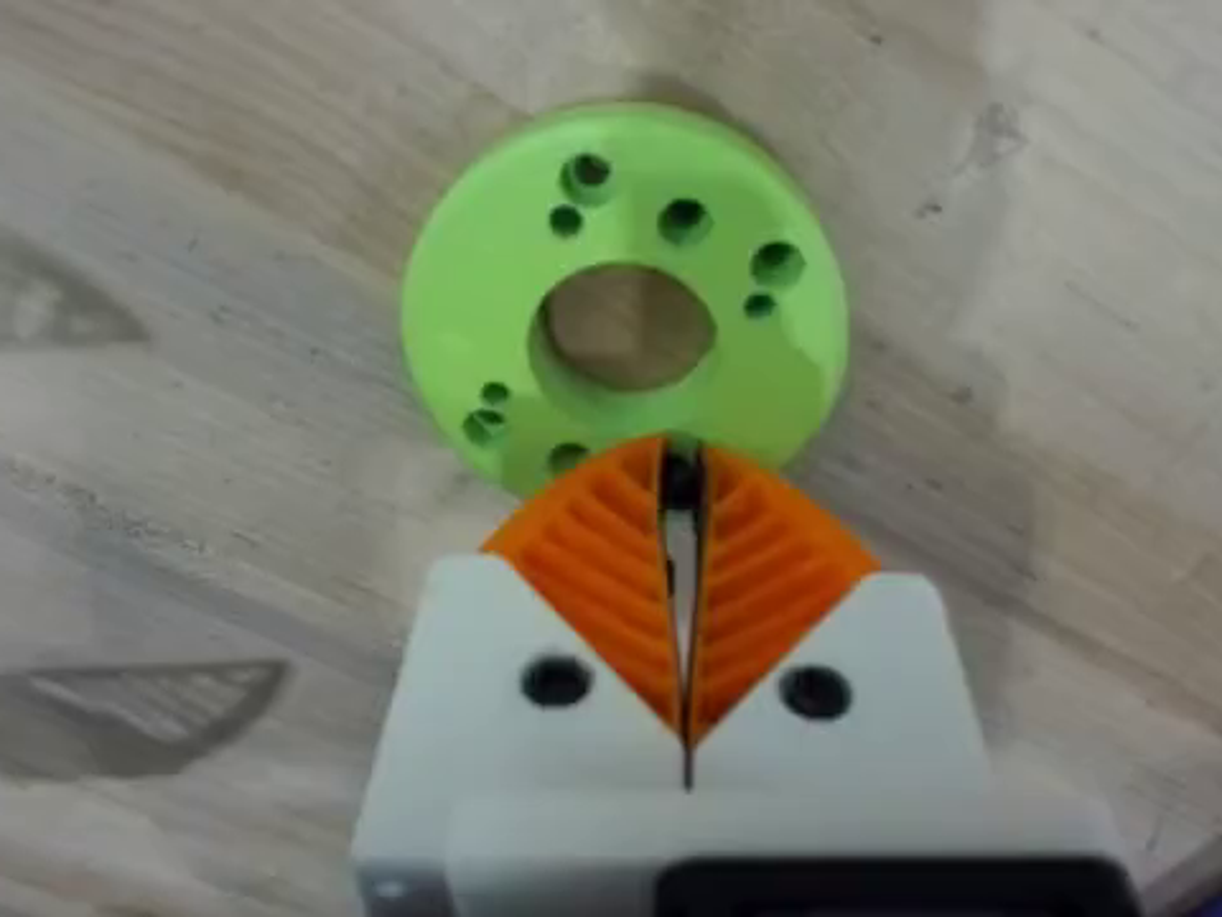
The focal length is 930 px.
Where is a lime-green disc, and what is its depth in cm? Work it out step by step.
Pixel: (637, 187)
Edges: (404, 317), (839, 268)
Span in the image = √((839 − 404)² + (317 − 268)²) = 438 px
Actual span ≈ 9.2 cm
Distance = focal length × actual span ÷ span in the image = 930 × 9.2 ÷ 438 = 19.5 cm
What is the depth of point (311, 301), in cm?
20.2
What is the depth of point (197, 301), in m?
0.202
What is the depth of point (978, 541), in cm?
23.5
